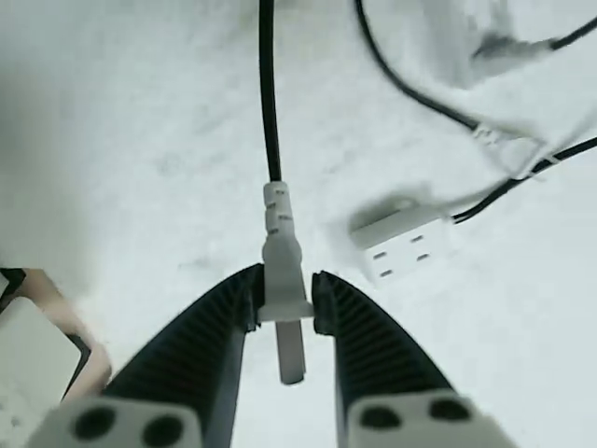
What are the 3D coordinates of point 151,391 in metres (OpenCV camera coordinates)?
(-0.031, 0.033, 0.083)

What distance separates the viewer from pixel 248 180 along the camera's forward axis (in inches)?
8.45

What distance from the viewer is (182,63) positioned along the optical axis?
7.52 inches

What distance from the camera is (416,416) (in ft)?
0.244

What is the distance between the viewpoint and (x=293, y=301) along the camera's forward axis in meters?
0.122

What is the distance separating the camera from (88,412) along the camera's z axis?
0.241ft

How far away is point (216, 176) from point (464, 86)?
0.452ft

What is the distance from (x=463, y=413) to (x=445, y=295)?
0.199 metres

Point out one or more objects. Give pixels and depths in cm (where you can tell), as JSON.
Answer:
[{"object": "white socket", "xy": [397, 241], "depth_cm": 22.0}, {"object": "white plug", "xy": [279, 245]}]

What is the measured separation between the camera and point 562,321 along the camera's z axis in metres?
0.296

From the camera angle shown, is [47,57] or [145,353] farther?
[47,57]

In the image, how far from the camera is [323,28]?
0.199 metres

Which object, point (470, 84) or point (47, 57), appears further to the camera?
point (470, 84)

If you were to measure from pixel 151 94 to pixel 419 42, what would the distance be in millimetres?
132

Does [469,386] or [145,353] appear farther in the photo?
[469,386]

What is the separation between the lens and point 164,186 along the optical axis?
8.14 inches

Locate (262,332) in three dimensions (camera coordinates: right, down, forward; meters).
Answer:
(-0.026, 0.063, 0.246)

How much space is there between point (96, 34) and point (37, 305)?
134 mm
